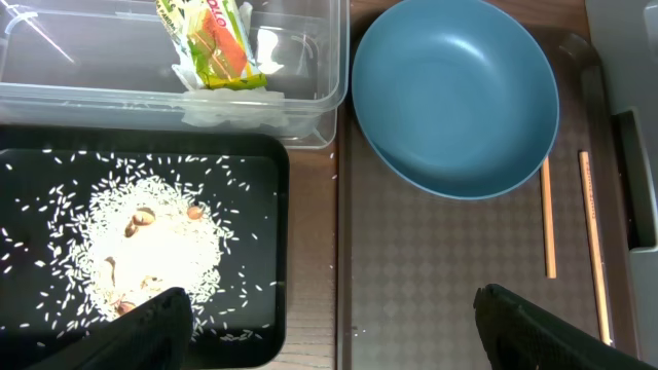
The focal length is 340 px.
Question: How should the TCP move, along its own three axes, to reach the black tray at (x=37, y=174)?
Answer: left 260 millimeters, down 48 millimeters, forward 195 millimeters

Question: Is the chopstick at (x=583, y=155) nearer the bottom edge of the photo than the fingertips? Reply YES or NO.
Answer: NO

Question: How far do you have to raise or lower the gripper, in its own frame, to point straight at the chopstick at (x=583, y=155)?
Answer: down 57 millimeters

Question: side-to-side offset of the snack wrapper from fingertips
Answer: left 97 millimeters

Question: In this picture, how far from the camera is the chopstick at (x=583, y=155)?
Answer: 358 millimeters

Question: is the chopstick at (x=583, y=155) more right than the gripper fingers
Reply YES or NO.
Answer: YES

